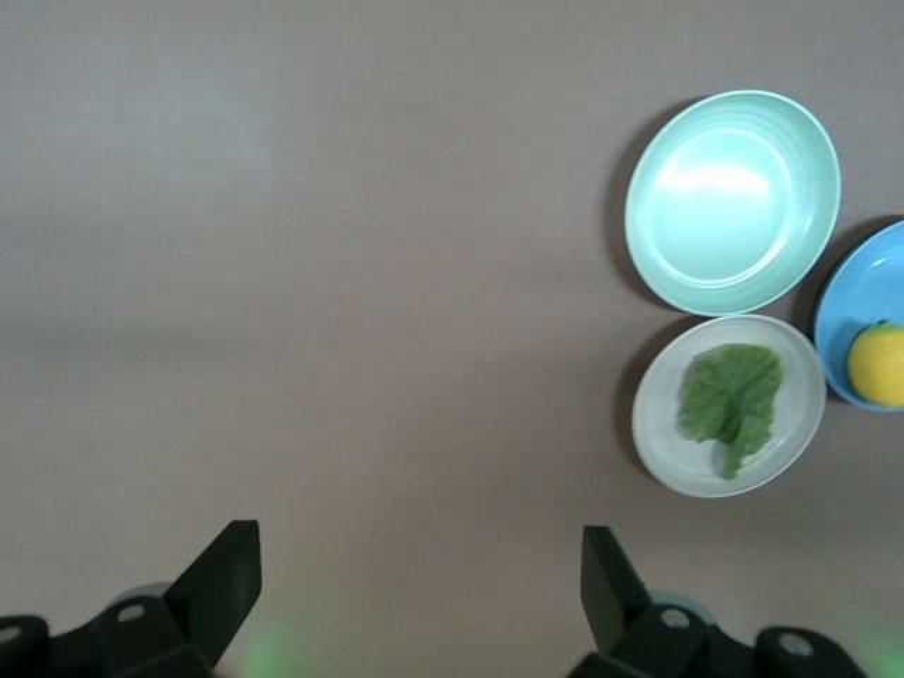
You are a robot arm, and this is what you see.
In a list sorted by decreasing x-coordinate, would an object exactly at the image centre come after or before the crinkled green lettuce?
After
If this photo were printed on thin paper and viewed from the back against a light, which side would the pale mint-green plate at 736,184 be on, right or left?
Left
